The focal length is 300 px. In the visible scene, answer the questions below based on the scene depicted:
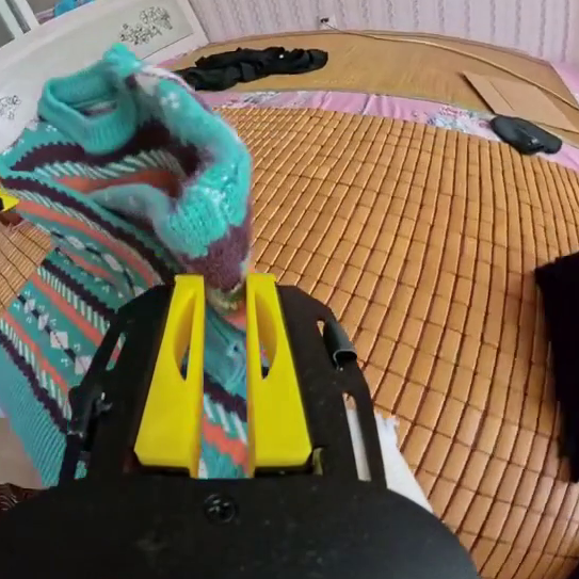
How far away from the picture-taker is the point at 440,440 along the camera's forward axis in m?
0.299

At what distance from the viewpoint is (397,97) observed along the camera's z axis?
744 mm

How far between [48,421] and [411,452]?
49.3 cm

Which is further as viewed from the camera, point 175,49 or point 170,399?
point 175,49

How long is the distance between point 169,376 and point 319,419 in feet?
0.130

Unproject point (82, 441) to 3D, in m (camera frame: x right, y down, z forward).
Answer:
(-0.046, 0.037, 0.054)

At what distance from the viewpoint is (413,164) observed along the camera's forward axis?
56.1 cm

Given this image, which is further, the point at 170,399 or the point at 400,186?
the point at 400,186

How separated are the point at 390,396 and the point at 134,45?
198.3 centimetres

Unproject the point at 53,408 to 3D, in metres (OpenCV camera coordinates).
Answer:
(-0.345, 0.190, 0.339)

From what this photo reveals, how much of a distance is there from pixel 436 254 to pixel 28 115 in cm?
169.6

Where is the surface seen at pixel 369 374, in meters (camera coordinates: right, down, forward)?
(0.098, 0.101, 0.352)

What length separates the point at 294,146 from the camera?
653 millimetres

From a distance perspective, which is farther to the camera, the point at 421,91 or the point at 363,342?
the point at 421,91

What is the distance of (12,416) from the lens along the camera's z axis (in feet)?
1.105

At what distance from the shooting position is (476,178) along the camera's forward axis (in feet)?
1.700

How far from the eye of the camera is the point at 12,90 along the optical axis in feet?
2.580

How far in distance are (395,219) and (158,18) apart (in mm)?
1932

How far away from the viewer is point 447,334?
0.368 m

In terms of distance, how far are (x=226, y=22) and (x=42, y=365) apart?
2.176 metres

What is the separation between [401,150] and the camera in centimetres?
59.2

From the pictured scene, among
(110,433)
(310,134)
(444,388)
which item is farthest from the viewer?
(310,134)

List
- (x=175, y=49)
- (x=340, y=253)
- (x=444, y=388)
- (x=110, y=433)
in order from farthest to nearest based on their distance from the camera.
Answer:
(x=175, y=49)
(x=340, y=253)
(x=444, y=388)
(x=110, y=433)
